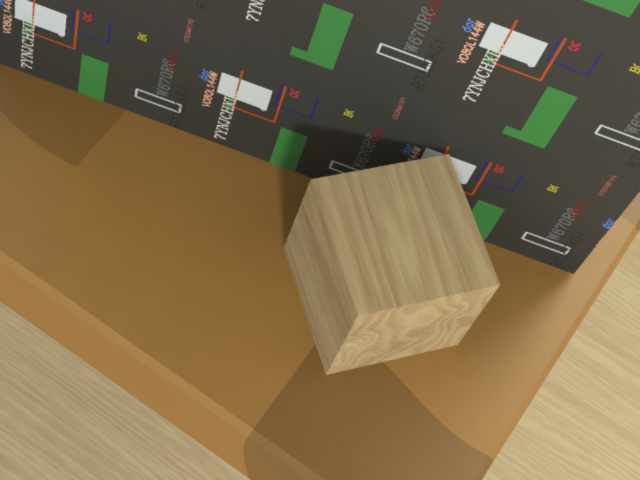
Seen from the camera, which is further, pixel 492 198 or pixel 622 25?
pixel 492 198

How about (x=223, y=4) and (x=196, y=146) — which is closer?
(x=223, y=4)

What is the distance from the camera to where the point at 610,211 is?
0.416 m

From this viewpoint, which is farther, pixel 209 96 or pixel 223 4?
pixel 209 96

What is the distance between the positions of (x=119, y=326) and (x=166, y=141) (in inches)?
2.41

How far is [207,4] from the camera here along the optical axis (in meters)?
0.390

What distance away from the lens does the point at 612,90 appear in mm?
372

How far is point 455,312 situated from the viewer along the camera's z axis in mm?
405

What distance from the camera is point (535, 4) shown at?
35.3 centimetres

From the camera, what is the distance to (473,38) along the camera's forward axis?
370 millimetres

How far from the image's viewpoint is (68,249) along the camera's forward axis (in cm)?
42.0

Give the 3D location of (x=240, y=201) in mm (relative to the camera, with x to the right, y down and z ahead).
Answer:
(-23, -11, 438)

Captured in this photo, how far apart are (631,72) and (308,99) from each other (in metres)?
0.092

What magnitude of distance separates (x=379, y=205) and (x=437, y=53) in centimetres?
4.5

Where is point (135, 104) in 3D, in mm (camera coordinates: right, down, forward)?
(-54, -40, 440)

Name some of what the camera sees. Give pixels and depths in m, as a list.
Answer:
- block [388, 262]: 0.392 m

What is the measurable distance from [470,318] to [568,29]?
0.303 ft

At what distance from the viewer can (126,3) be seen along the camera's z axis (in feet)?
1.310
